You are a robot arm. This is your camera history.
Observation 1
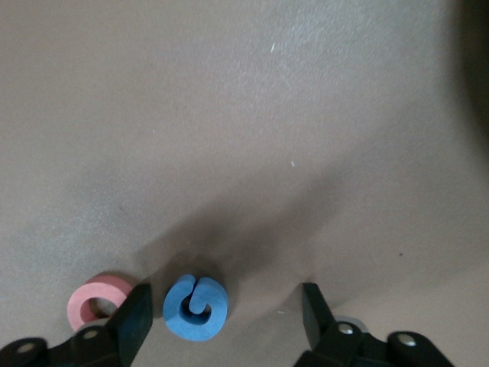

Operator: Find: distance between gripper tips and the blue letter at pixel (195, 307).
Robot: 25 millimetres
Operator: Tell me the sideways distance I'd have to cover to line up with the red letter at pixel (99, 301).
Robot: left: 65 millimetres
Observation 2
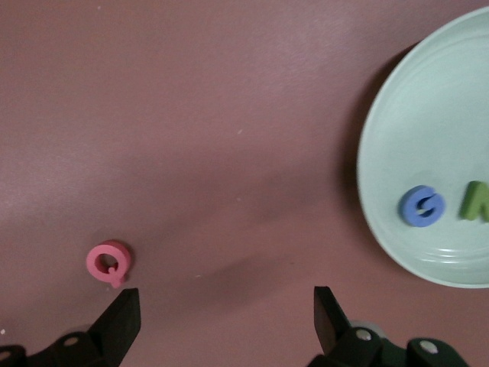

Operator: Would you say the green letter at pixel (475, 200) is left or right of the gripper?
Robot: right
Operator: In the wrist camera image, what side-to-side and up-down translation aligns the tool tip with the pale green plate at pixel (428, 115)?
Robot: right: 148 millimetres, up: 105 millimetres
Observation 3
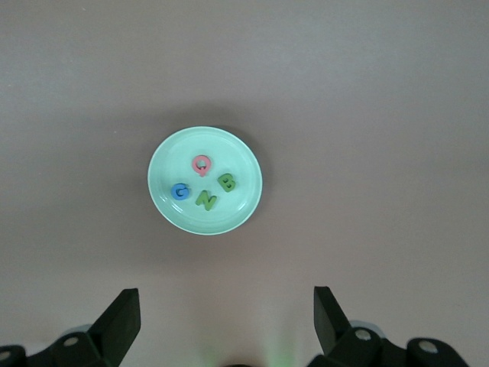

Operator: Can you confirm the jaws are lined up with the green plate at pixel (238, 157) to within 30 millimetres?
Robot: nope
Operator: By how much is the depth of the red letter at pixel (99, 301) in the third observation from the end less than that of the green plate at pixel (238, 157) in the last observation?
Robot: 369 millimetres
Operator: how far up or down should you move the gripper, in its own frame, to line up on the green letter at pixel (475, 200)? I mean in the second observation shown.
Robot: up: 40 millimetres
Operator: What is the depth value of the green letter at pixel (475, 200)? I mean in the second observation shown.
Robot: 228 millimetres
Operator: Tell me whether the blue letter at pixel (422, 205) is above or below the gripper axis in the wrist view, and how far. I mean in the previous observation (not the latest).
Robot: up: 36 millimetres
